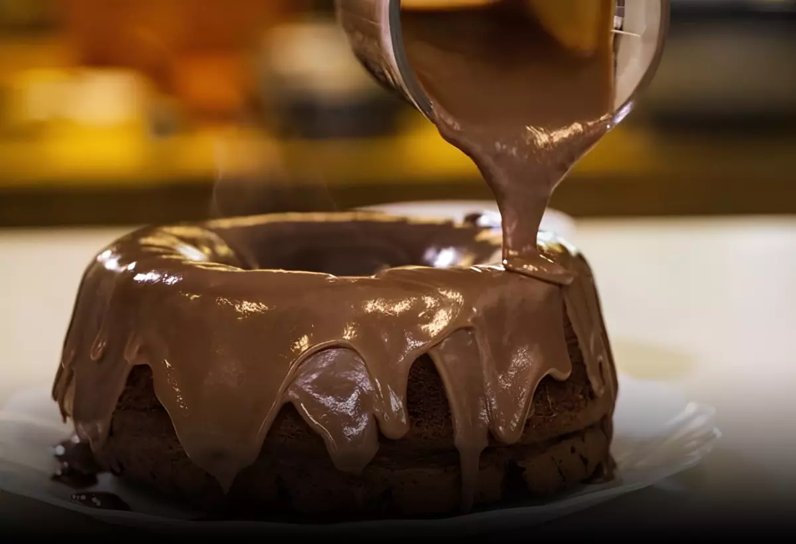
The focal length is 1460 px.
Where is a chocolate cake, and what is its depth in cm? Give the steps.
Pixel: (335, 368)
Opposite edges: (65, 352), (614, 380)
Size in pixels = sqrt((614 - 65)^2 + (380 - 352)^2) = 550 px
Real size ≈ 23.5 cm
Depth = focal length * real size / size in pixels = 1460 * 23.5 / 550 = 62.4 cm
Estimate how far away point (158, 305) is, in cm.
63.3
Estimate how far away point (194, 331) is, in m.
0.619
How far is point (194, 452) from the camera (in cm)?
61.2
